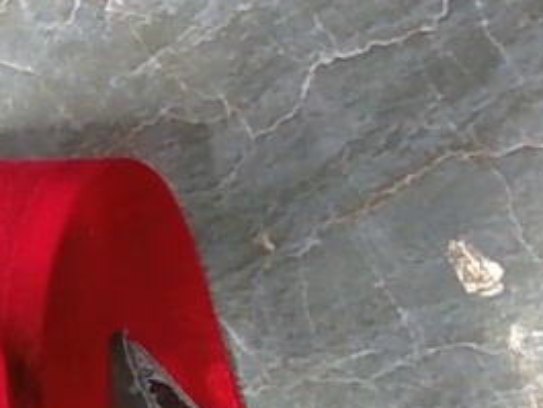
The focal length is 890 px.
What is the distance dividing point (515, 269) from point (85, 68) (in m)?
0.079

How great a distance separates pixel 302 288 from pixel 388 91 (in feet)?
0.117

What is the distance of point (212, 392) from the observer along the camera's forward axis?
6.39 inches

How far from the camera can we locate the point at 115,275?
0.156 metres

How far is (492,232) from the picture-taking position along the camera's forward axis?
6.02 inches

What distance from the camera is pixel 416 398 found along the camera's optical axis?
0.523 feet

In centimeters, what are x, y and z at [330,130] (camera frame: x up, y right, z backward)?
(1.2, 0.9, -15.4)

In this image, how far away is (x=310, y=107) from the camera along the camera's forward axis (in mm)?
154

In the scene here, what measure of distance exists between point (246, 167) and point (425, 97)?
30 millimetres

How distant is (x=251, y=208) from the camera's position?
15.8cm

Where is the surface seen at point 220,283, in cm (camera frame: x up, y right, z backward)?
(-1.4, -1.0, -16.1)

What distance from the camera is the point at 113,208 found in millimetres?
153

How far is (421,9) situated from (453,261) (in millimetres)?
40

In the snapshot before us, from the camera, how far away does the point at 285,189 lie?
0.514 ft

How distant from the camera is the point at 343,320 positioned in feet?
0.522

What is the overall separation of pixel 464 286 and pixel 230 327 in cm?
3.9

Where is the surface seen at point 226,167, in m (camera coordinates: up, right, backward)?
(0.006, -0.008, -0.157)

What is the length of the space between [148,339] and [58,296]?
0.019 metres
